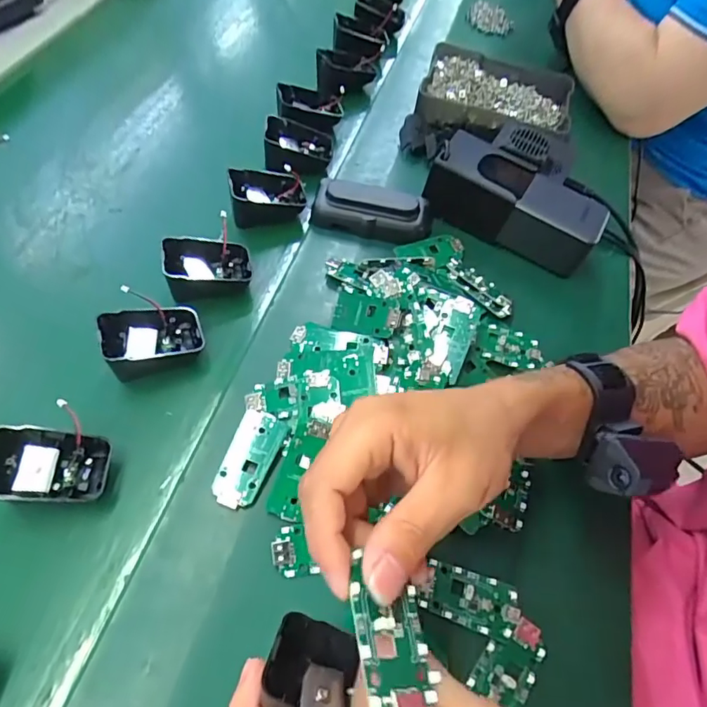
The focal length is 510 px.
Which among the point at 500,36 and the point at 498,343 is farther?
the point at 500,36

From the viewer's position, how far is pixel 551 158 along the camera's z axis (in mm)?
479

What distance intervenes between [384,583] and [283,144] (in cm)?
43.1

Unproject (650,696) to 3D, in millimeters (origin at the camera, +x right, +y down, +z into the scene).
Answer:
(200, 230, 340)

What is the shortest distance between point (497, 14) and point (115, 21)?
56.7 centimetres

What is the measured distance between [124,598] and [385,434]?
195mm

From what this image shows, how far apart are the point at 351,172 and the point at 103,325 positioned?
0.29 meters

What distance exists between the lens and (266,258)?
0.47 meters

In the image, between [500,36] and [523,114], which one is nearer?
[523,114]

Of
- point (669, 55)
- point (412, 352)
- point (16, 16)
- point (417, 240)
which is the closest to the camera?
point (412, 352)

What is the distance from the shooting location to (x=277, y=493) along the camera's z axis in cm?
32.2

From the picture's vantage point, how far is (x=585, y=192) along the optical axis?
506mm

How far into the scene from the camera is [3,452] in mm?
303

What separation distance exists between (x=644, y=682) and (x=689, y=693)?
0.03 m

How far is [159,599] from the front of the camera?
0.956ft

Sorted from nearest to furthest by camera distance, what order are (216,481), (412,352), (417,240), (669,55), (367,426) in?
(367,426)
(216,481)
(412,352)
(417,240)
(669,55)

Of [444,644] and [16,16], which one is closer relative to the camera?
[444,644]

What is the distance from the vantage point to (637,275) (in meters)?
0.50

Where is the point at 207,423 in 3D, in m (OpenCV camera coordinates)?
(-0.103, 0.050, 0.359)

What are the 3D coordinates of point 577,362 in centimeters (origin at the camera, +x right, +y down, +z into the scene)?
(13.6, 0.6, 30.7)

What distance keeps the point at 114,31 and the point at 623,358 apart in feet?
2.81

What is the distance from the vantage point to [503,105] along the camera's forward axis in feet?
1.84

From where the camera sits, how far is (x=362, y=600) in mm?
196
